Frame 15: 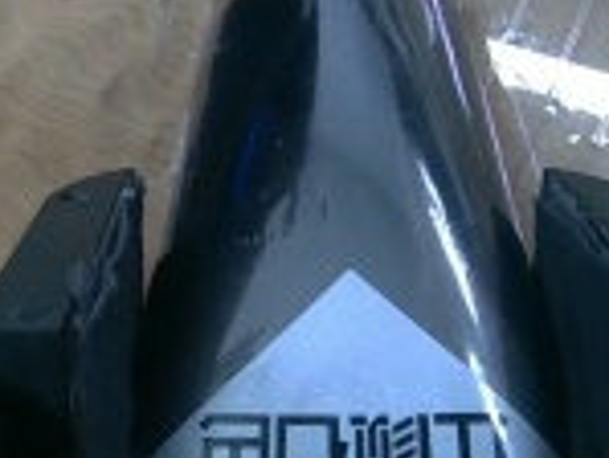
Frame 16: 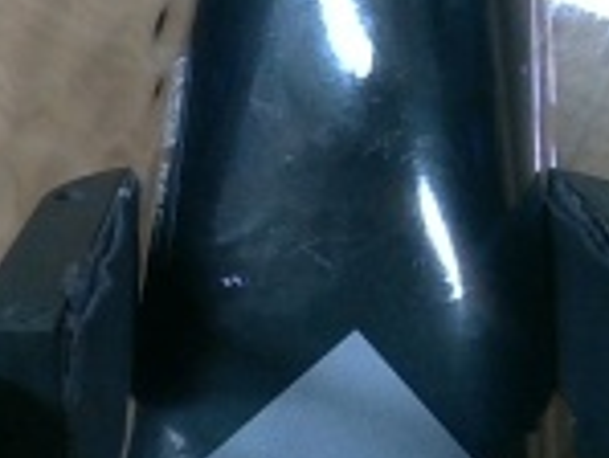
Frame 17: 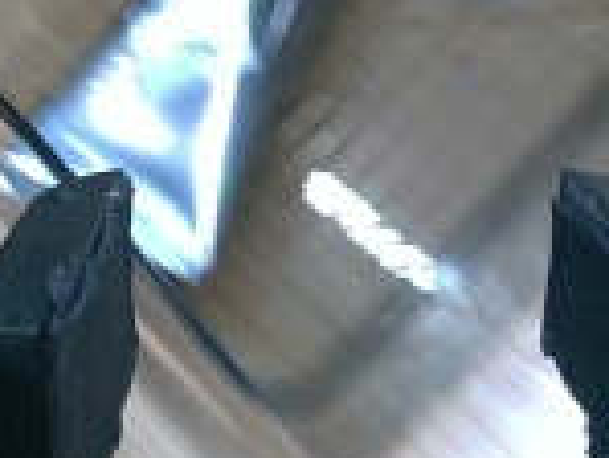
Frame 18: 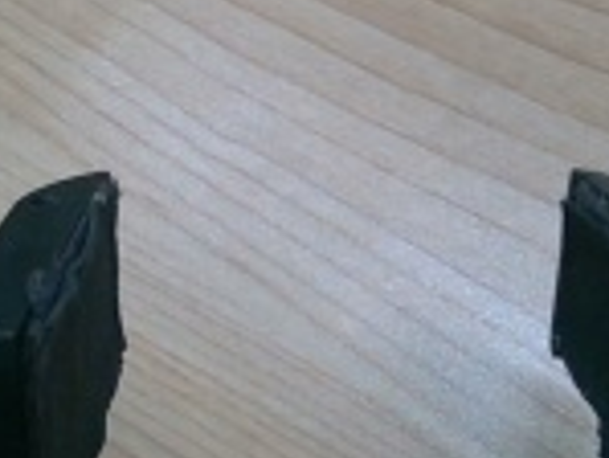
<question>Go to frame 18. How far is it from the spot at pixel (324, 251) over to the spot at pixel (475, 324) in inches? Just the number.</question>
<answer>1</answer>
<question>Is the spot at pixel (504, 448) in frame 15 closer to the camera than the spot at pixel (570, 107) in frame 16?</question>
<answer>Yes</answer>
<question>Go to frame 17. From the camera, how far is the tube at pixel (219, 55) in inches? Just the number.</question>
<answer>9</answer>
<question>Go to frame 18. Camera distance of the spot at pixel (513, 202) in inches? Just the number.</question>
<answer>6</answer>
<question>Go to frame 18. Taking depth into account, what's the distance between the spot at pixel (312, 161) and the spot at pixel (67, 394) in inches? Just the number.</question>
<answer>4</answer>
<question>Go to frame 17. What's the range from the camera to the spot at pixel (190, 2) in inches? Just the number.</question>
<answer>9</answer>
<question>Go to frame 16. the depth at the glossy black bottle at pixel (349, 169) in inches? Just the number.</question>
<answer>3</answer>
